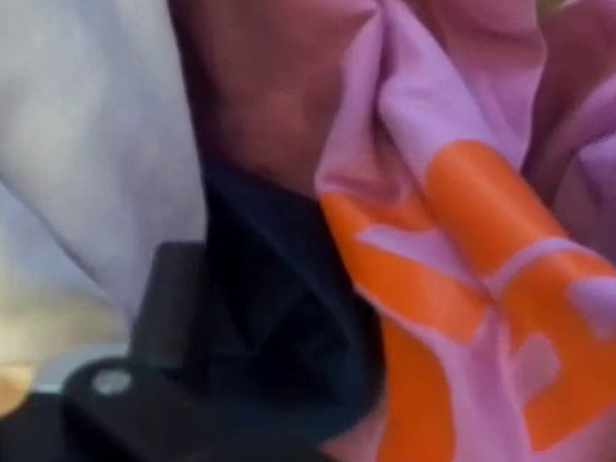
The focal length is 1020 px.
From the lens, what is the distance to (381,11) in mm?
206

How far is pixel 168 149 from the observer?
0.20 meters

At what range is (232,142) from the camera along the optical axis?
9.02 inches

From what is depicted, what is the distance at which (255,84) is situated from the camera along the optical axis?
222 millimetres

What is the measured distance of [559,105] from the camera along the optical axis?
0.684ft
